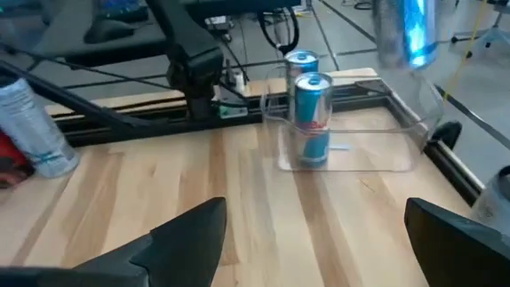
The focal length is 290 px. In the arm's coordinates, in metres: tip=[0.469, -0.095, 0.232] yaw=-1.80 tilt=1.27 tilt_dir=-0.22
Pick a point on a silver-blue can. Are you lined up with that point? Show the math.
Silver-blue can: at (313, 83)
Going straight down, the gripper lands: below the picture
Offset right in the picture ≈ 0.019 m
Offset up in the picture ≈ 0.296 m
Picture right, in the arm's axes = (cos(yaw), sin(yaw)) = (cos(-1.80), sin(-1.80)) = (-0.227, -0.974)
Picture up, in the arm's axes = (-sin(yaw), cos(yaw)) = (0.974, -0.227)
Move = offset right * picture right + offset up * picture up = 0.019 * (-0.227, -0.974) + 0.296 * (0.974, -0.227) = (0.284, -0.086) m
New position = tip + move = (0.469, -0.095) + (0.284, -0.086) = (0.753, -0.181) m
Distance to move = sqrt(0.284^2 + (-0.086)^2) = 0.297 m
Lined up (within 0.02 m)? 0.297 >= 0.02, so no
